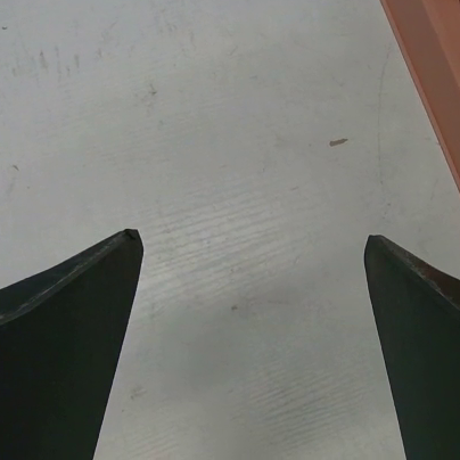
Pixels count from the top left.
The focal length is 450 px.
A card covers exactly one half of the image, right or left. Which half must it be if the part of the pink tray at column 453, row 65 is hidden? right
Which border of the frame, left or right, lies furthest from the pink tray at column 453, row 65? left
